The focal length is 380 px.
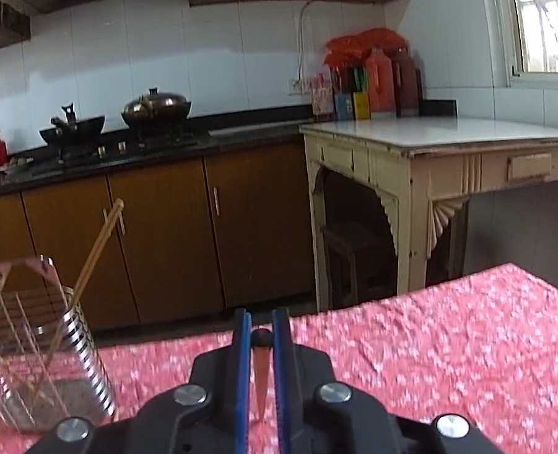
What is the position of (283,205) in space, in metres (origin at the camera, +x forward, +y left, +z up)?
(1.548, -0.018, 0.087)

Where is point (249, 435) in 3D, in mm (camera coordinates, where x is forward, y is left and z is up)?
(319, 26, -195)

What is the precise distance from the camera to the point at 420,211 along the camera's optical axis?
76.7 cm

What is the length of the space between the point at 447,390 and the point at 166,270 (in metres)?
1.32

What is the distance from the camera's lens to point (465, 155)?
0.75 meters

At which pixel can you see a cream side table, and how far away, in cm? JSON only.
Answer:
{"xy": [449, 170], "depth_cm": 75.2}

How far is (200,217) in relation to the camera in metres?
1.47

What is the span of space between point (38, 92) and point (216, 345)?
73.14 inches

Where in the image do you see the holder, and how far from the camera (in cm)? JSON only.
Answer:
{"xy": [40, 363], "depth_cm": 29.4}

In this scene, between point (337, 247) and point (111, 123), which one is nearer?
point (337, 247)

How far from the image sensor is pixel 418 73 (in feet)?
5.98

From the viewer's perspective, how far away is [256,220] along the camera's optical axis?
153.9 centimetres

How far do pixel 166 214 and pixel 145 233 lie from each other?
4.62 inches

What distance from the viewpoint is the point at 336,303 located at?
146.3 cm

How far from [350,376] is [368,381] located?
0.069 ft

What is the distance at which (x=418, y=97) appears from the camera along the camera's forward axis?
181.0 cm

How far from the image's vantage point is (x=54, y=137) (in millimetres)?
1390

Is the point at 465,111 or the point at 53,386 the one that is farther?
the point at 465,111

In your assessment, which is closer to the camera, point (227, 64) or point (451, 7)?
point (451, 7)
